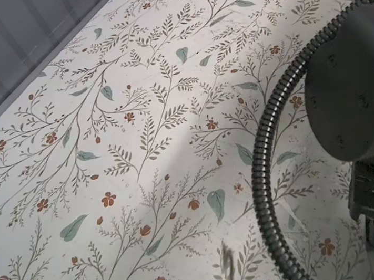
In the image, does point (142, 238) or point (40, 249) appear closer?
point (142, 238)

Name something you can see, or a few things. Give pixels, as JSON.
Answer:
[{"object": "keyring", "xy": [228, 279]}]

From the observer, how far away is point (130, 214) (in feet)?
1.31

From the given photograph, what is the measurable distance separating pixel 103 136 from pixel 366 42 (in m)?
0.38

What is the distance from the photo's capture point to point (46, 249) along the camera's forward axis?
0.41 meters

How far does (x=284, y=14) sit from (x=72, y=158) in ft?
1.14

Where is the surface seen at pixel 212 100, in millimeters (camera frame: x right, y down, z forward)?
(35, -49, 454)

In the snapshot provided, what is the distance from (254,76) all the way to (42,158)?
0.29m

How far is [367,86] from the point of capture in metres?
0.14

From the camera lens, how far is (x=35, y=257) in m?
0.41

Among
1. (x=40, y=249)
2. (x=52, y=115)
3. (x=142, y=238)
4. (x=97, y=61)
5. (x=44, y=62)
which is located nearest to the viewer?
(x=142, y=238)

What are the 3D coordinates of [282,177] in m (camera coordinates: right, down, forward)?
(0.103, 0.036, 0.374)

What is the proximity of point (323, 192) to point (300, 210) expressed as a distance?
0.03m

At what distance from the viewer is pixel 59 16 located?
61.8 centimetres

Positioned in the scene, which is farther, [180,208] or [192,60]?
[192,60]

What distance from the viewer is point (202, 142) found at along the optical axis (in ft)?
1.39

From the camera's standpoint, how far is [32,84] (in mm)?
562

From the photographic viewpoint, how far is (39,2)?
1.897 ft
